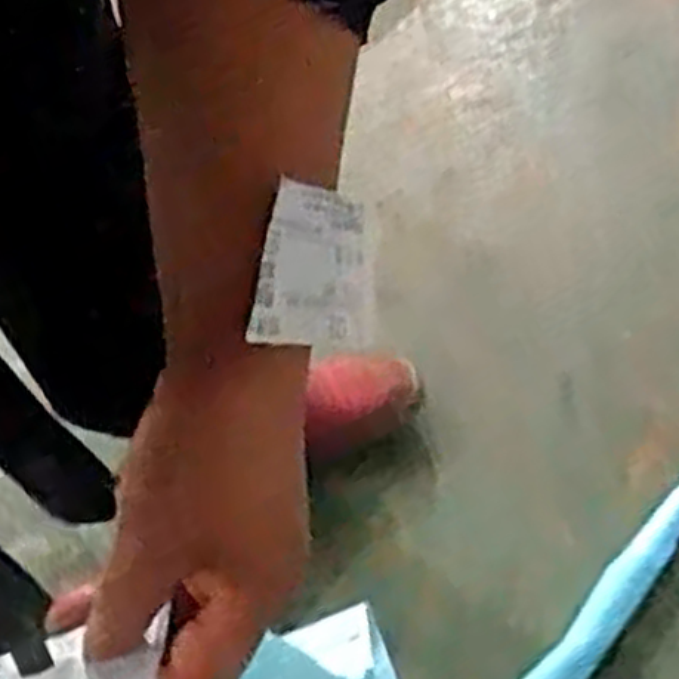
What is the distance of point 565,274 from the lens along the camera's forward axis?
0.962 m

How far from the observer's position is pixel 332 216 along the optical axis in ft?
1.122

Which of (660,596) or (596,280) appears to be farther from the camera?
(596,280)

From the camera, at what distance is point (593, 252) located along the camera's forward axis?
97.4cm

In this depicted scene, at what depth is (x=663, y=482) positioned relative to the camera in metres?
0.782

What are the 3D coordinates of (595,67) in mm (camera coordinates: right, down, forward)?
(283, -301, 1157)

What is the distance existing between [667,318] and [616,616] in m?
0.308

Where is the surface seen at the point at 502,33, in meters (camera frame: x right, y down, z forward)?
(0.184, -0.346, 1.186)

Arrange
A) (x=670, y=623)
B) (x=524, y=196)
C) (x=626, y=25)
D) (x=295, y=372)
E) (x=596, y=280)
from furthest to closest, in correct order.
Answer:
(x=626, y=25)
(x=524, y=196)
(x=596, y=280)
(x=670, y=623)
(x=295, y=372)

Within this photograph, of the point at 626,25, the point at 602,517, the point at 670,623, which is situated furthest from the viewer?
the point at 626,25

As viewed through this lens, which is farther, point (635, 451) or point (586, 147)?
point (586, 147)

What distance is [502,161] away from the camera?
42.58 inches

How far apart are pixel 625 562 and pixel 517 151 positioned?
51.1cm

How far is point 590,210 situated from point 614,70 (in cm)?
22.2

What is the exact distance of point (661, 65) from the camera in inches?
44.70

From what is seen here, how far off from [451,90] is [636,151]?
217 mm

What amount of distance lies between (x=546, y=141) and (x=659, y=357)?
1.016ft

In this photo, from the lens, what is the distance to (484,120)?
112.2cm

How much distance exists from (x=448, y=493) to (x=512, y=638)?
0.448ft

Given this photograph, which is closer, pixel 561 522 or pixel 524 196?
pixel 561 522

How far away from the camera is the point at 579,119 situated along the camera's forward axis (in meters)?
1.102

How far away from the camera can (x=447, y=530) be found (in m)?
0.812

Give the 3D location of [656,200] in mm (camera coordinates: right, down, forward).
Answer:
(303, -133, 996)
